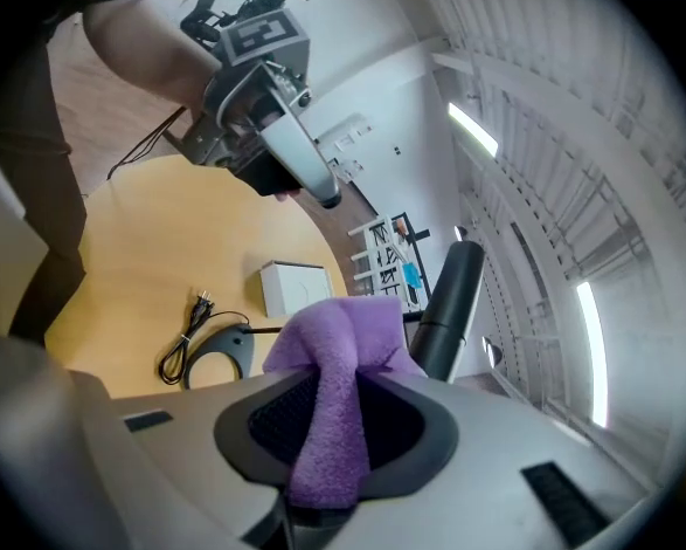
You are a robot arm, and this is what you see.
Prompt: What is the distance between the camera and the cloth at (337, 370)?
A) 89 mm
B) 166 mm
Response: A

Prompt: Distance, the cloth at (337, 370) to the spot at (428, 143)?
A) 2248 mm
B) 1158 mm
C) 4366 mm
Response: C

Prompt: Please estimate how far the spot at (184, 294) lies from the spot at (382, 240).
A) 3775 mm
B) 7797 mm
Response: A

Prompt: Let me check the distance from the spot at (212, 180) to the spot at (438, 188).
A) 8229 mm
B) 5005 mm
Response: B

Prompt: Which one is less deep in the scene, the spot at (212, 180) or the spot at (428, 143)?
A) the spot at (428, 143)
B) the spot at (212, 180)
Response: B

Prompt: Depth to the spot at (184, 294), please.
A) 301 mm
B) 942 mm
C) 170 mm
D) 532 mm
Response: A

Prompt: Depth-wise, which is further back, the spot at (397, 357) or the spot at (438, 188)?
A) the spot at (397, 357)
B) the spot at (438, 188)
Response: B

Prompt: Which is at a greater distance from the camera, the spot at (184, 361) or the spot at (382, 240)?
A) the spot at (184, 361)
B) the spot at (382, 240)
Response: B

